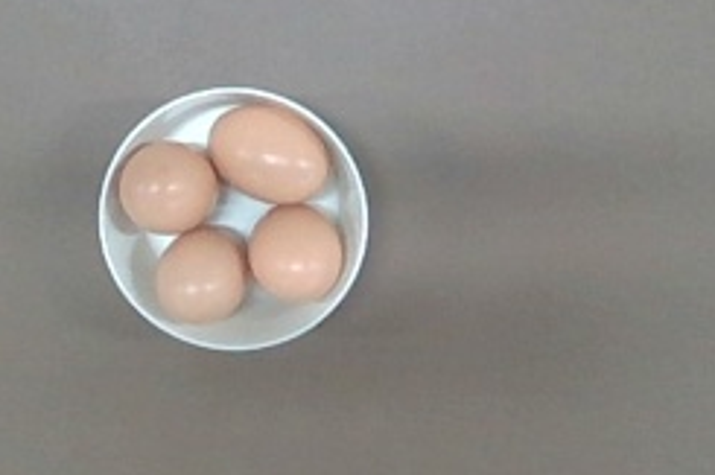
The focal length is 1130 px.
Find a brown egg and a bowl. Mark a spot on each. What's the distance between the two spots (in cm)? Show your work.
Brown egg: pixel (293, 240), depth ≈ 50.2 cm
Bowl: pixel (267, 322), depth ≈ 51.3 cm
Offset in the image plane ≈ 4.0 cm
Depth offset = 51.3 - 50.2 = 1.1 cm
Total distance = √(offset in the image plane² + depth offset²) = √(4.0² + 1.1²) = 4.1 cm
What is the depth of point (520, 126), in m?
0.539
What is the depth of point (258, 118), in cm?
50.1
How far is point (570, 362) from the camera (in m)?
0.555
